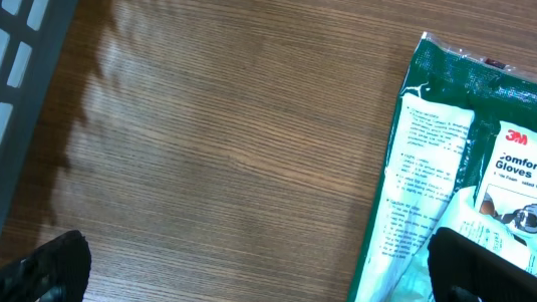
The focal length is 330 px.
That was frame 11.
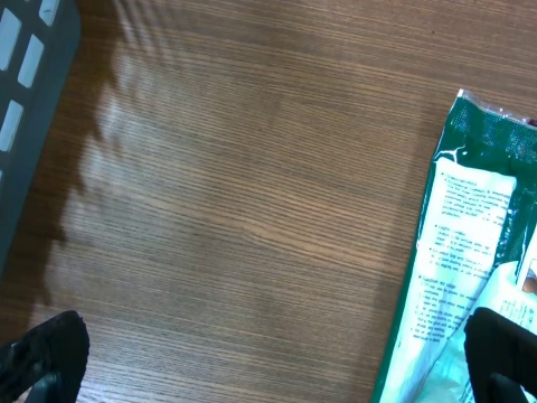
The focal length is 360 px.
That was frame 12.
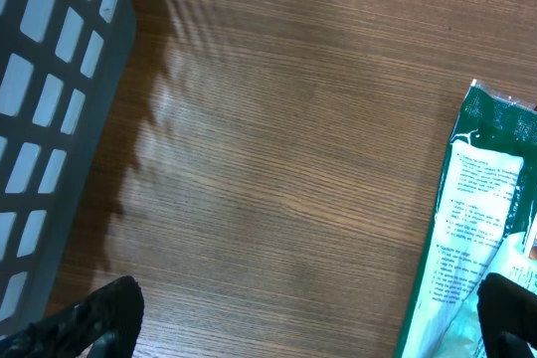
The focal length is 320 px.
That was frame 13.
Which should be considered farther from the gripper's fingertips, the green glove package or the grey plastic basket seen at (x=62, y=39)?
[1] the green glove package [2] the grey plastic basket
[1] the green glove package
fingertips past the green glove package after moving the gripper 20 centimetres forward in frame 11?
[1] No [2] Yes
[2] Yes
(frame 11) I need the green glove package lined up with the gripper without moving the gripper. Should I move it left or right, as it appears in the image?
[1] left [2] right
[1] left
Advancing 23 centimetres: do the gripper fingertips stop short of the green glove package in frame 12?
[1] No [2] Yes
[1] No
